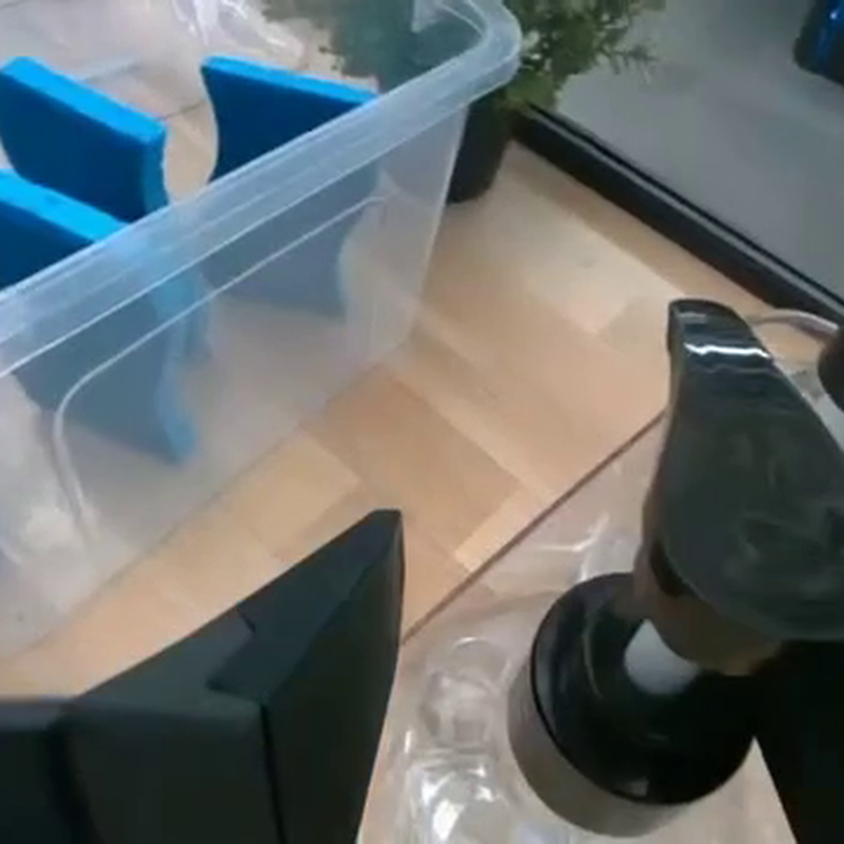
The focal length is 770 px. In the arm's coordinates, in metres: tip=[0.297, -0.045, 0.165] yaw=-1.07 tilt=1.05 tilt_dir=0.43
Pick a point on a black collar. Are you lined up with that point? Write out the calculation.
Black collar: at (622, 688)
Spot straight below the gripper: (460, 820)
Error right in the image ≈ 0.005 m
Error up in the image ≈ -0.021 m, after correcting for the viewing angle (in raw pixels, the point is above the landing spot)
Image right, in the arm's axes = (cos(yaw), sin(yaw)) = (cos(-1.07), sin(-1.07)) = (0.480, -0.877)
Image up, in the arm's axes = (-sin(yaw), cos(yaw)) = (0.877, 0.480)
Move = error right × image right + error up × image up = 0.005 × (0.480, -0.877) + (-0.021) × (0.877, 0.480) = (-0.016, -0.014) m
Goal = tip + move = (0.297, -0.045) + (-0.016, -0.014) = (0.281, -0.059) m
Distance to move = √((-0.016)² + (-0.014)²) = 0.021 m
Lined up (within 0.02 m)? 0.021 ≥ 0.02, so no
